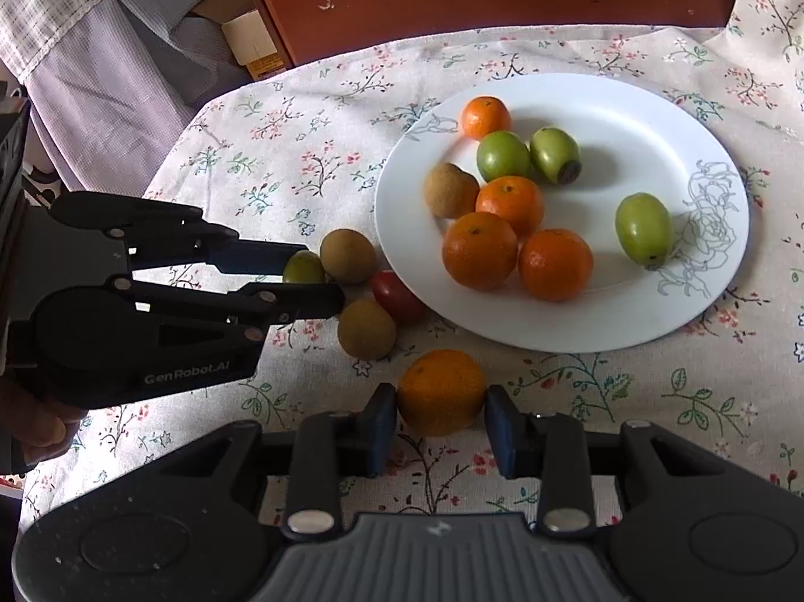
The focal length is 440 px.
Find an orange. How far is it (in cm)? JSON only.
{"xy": [441, 390], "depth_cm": 13.5}
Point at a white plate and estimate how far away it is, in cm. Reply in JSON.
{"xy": [619, 122], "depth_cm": 24.2}
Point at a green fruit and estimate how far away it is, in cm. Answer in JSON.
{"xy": [301, 267], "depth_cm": 21.0}
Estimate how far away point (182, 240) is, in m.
0.183
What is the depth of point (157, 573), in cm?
3.9
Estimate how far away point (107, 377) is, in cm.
10.4
